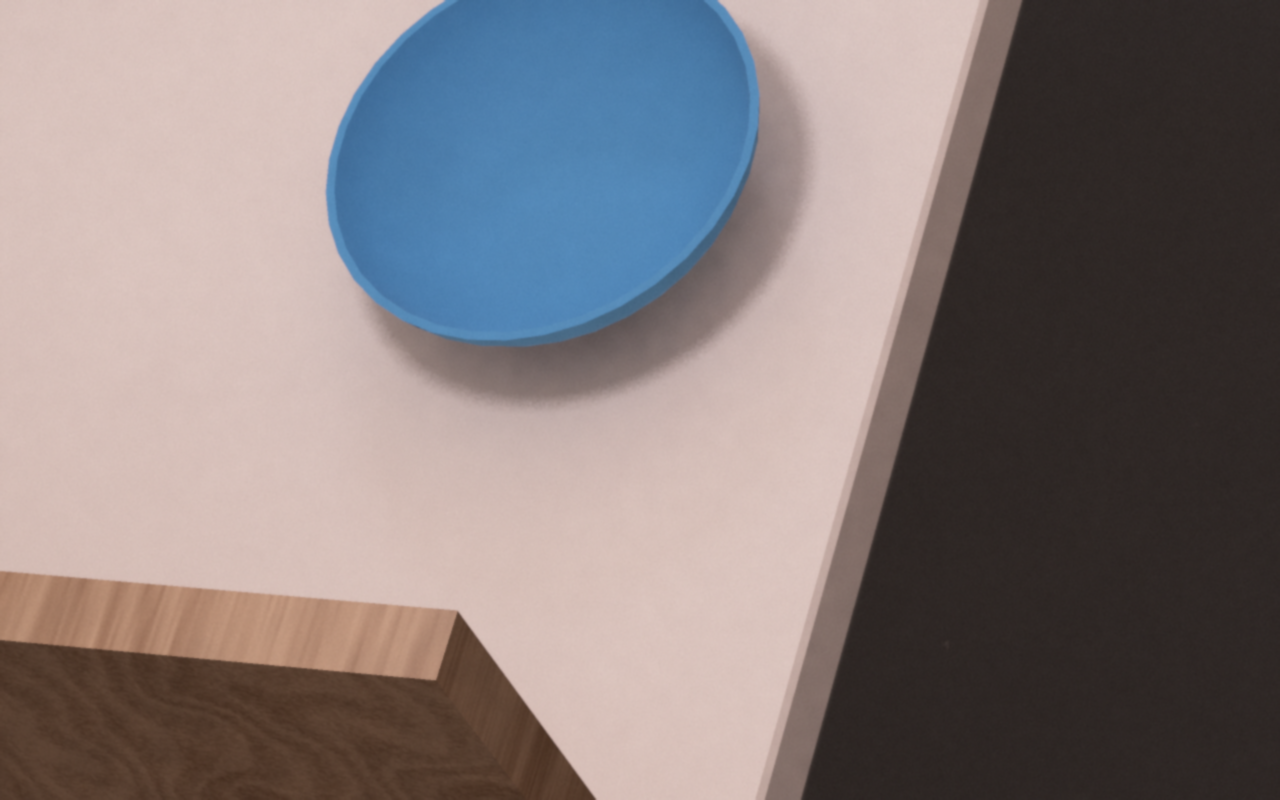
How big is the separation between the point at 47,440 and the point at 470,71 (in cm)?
18.0

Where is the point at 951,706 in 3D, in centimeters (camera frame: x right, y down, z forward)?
(13.2, 13.0, 230.4)

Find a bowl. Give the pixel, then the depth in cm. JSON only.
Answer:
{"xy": [542, 163], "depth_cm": 173.4}

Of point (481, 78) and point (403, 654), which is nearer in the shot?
point (403, 654)

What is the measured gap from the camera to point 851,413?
164.9cm

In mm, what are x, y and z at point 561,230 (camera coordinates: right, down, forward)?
(-25, -53, 1717)

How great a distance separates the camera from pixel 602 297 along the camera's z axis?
1696 mm

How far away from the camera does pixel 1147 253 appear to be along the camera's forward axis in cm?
239.1

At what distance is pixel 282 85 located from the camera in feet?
5.88

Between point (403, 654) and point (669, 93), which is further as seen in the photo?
point (669, 93)

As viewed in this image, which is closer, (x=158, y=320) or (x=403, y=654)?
(x=403, y=654)

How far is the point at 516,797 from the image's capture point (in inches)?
55.87

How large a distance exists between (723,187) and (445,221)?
0.317 ft

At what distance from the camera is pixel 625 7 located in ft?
5.68

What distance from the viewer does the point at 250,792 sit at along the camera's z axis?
1.47m

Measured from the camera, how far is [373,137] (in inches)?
68.22

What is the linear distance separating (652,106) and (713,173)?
40 mm

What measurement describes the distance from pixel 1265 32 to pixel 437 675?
3.737 ft
